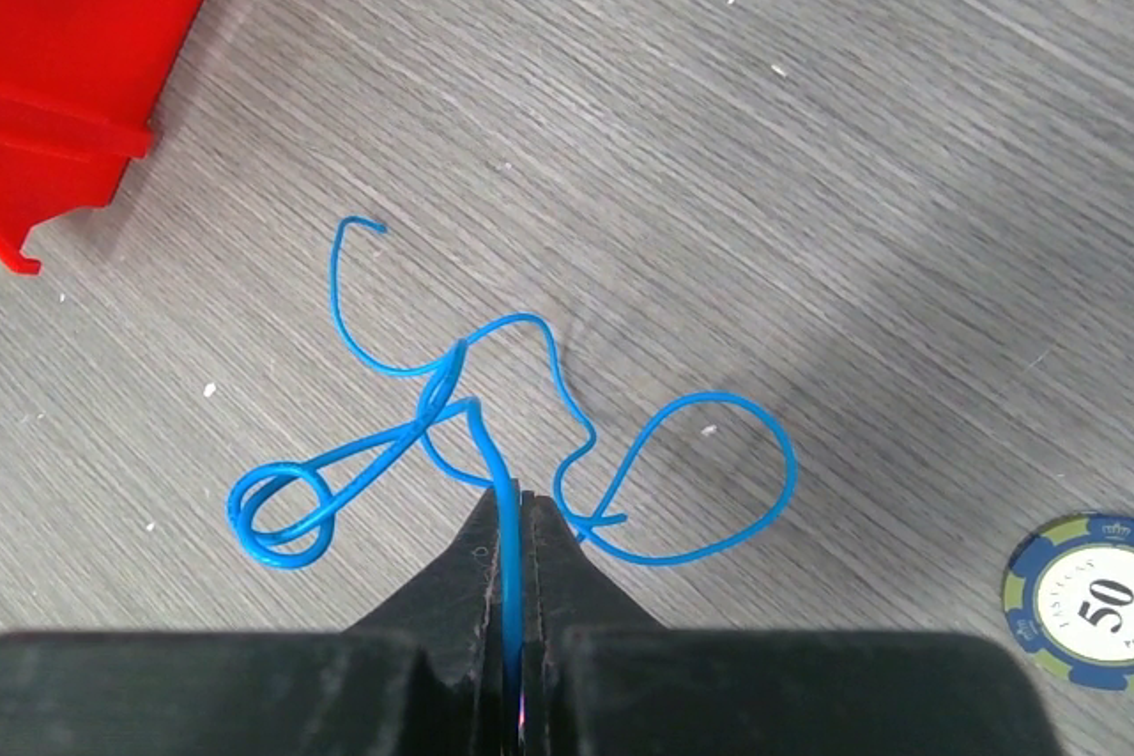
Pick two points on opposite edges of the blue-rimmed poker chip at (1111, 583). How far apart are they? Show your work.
Actual size ≈ 4.0 cm
Opposite edges: (1111, 516), (1111, 689)
Size in the image = 689 − 516 = 173 px
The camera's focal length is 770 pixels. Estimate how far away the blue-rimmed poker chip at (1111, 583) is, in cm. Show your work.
Distance = focal length × actual size ÷ size in the image = 770 × 4.0 ÷ 173 = 17.8 cm
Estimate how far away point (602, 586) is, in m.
0.095
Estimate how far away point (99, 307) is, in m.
0.286
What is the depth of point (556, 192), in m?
0.213
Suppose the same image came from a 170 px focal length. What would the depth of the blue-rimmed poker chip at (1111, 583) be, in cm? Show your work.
Distance = focal length × actual size ÷ size in the image = 170 × 4.0 ÷ 173 = 3.9 cm
